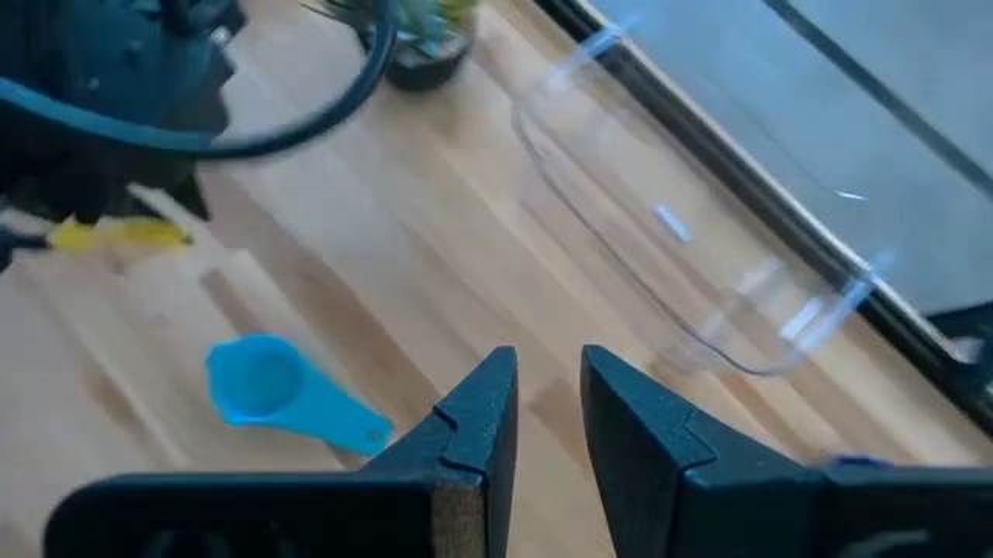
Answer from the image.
Prompt: fingertips to the light blue cup at [273, 392] under 500 mm? Answer yes or no.
Response: Yes

